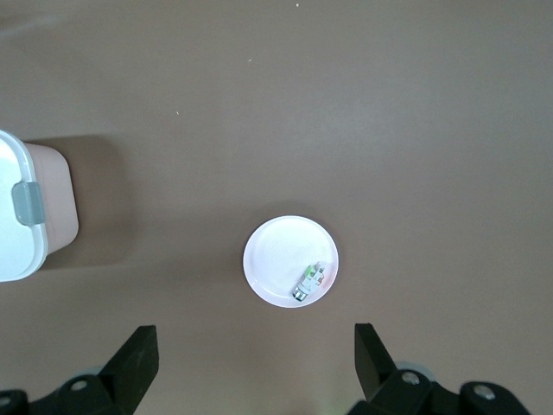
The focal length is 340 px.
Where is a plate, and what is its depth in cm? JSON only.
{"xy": [289, 244], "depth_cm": 65.6}
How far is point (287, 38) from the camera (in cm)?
60.7
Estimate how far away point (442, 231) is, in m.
0.65
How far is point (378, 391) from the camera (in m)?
0.10
